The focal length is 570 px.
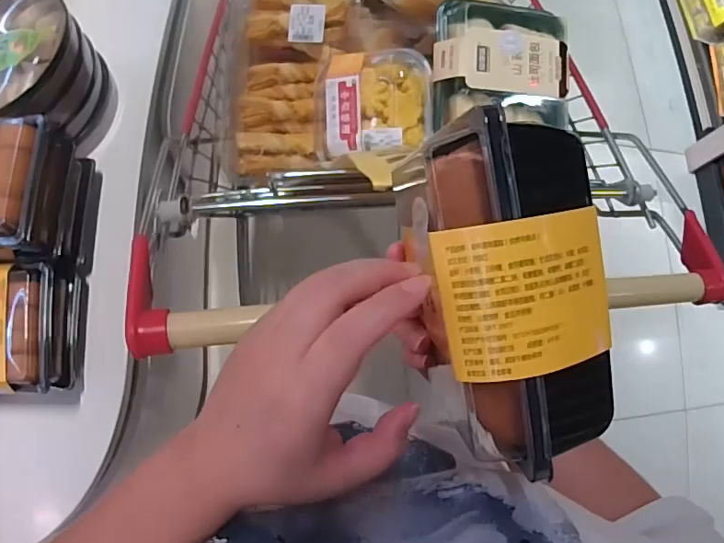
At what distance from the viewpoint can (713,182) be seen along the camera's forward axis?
147.4 centimetres

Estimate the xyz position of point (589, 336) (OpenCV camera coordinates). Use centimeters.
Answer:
(9.3, 2.6, 21.7)

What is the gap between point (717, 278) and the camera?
17.38 inches

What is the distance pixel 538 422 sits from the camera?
0.706 ft

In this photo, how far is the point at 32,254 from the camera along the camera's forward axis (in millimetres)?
534

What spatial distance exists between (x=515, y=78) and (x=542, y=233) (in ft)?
1.418

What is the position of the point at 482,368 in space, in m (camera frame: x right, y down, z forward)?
(0.048, 0.038, 0.219)

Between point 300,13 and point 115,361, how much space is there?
1.516ft

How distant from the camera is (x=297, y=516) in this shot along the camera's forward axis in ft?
0.845

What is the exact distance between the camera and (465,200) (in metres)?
0.224

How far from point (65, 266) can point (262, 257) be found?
2.621ft

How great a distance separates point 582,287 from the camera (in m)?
0.215

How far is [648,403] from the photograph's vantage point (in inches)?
56.34

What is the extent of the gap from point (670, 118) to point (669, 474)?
1.149 m

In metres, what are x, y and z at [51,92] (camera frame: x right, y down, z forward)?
(-0.353, -0.204, 0.545)

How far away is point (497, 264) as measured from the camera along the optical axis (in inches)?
8.25
